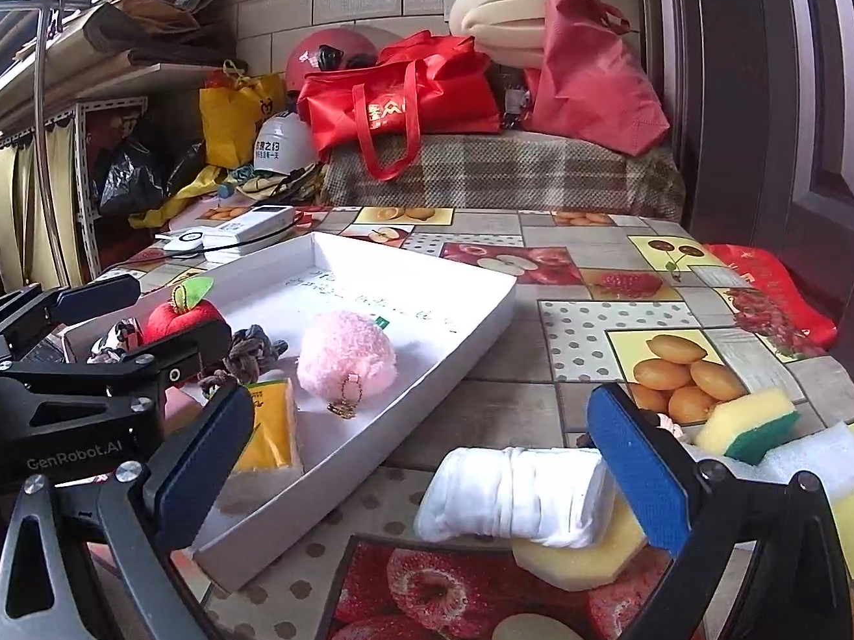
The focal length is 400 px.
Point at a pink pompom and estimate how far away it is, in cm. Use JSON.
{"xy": [347, 361], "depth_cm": 22.7}
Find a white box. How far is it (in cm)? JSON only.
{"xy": [444, 311], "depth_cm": 35.1}
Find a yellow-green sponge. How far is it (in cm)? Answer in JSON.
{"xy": [743, 428], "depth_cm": 14.5}
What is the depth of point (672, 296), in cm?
36.1
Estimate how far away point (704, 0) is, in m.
0.51
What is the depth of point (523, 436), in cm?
21.8
